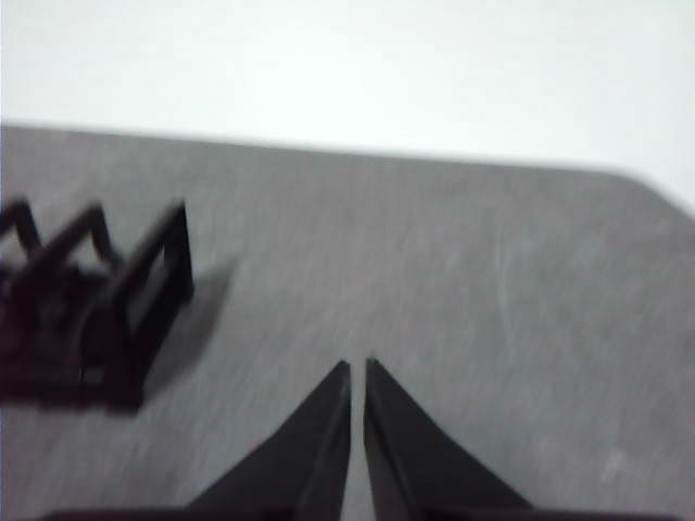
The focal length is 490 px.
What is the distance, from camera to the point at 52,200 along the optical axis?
484 millimetres

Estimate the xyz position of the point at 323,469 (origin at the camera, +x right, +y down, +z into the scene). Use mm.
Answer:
(-5, 34, 80)

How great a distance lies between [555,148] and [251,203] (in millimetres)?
457

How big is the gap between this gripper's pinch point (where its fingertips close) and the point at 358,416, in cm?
16.6

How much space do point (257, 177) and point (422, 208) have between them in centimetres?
19.9

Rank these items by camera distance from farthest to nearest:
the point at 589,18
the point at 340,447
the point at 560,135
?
1. the point at 560,135
2. the point at 589,18
3. the point at 340,447

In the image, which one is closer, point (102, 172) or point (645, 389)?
point (645, 389)

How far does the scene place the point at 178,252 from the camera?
331mm

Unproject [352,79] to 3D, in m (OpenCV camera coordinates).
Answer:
(-0.005, -0.243, 0.665)

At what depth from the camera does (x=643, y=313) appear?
1.308 ft

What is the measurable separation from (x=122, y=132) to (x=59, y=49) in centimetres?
12.6

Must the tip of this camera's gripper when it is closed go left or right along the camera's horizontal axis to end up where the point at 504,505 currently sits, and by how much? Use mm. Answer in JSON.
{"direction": "right", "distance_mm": 19}

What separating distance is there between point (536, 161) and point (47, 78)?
69.2cm

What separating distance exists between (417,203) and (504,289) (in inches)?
6.95

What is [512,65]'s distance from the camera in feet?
2.15

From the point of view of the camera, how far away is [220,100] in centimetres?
67.7

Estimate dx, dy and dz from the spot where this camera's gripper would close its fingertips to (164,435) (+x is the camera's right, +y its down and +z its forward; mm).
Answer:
(-101, 63, 133)

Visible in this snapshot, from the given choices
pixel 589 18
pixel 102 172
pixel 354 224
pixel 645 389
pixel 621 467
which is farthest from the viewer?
pixel 589 18

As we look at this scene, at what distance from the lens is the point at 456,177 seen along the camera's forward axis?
25.36 inches

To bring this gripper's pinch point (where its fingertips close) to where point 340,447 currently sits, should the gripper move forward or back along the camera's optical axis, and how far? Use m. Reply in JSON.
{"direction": "back", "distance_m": 0.026}

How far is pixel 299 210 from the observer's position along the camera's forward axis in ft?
1.68

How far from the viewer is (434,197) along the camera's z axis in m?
0.58

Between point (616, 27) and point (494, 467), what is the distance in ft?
2.01

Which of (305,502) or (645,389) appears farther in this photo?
(645,389)

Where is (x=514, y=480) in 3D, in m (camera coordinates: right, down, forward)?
(0.080, 0.113, 0.251)

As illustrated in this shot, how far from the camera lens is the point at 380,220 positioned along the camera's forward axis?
0.51 meters

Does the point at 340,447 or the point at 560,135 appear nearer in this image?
the point at 340,447
